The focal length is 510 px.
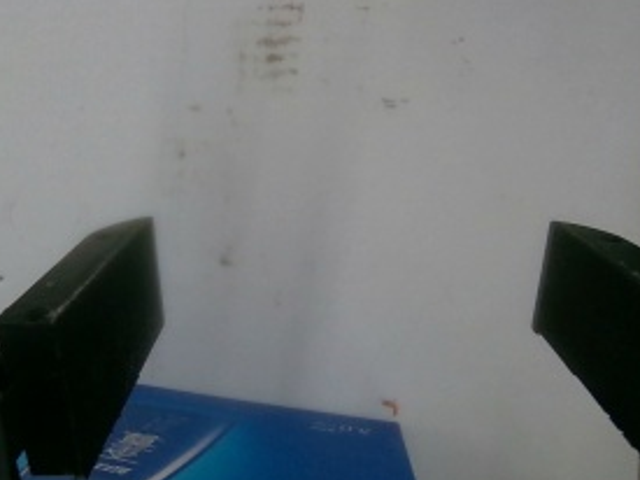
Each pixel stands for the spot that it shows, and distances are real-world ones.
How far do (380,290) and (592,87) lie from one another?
0.592ft

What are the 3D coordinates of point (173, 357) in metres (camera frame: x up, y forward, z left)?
(-0.075, 0.319, 0.094)

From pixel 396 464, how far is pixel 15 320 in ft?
0.68

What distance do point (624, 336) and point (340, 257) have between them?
0.782ft

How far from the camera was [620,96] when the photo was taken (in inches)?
12.35

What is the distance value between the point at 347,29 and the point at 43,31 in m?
0.21

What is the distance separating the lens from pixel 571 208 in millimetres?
311

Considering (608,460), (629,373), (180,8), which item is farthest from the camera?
(180,8)

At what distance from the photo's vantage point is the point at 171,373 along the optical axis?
319mm

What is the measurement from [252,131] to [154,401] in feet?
0.58

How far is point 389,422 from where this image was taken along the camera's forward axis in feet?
1.00

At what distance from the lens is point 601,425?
0.995 ft

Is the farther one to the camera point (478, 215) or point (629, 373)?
point (478, 215)

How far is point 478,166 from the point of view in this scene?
12.42 inches

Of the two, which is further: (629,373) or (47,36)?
(47,36)

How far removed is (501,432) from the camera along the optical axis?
1.003ft

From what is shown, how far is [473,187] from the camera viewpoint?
1.033ft

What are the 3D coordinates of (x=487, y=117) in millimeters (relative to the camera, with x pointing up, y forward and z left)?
(76, 317, -104)

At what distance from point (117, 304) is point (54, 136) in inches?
11.89

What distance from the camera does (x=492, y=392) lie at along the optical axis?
30.7 cm

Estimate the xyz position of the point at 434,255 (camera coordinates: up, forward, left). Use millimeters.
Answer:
(-9, 314, -70)

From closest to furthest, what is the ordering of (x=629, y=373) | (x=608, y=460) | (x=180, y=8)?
(x=629, y=373)
(x=608, y=460)
(x=180, y=8)
